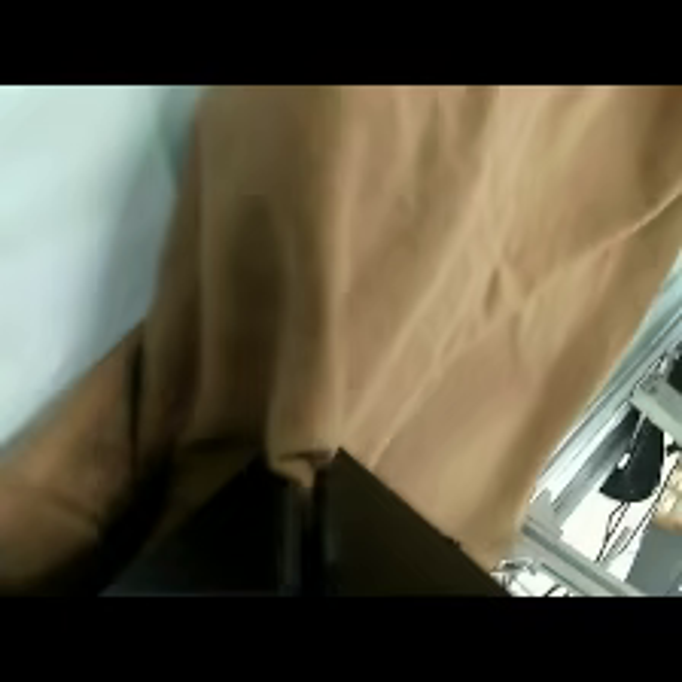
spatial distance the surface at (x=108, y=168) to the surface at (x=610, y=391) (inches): 19.5
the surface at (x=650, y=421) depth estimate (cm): 62.9
